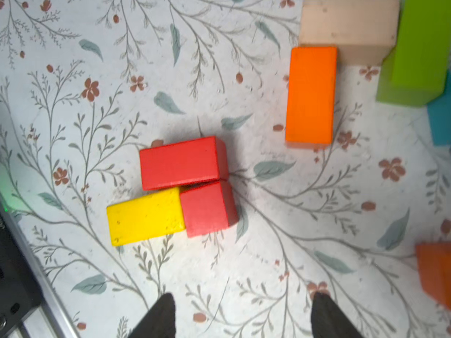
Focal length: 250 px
the green block at column 413, row 73 along-axis offset from the fingertips:
9 centimetres
the orange block at column 313, row 62 height off gripper centerline, wrist view:
7 centimetres up
offset to the tan block at column 354, row 24, gripper frame:
7 centimetres to the right; 9 centimetres up; 12 centimetres forward
the green block at column 413, row 73 above/below tool axis (wrist cam):
7 centimetres up
EE-frame delta to the red block at column 192, row 162:
4 centimetres to the left; 2 centimetres up; 9 centimetres forward
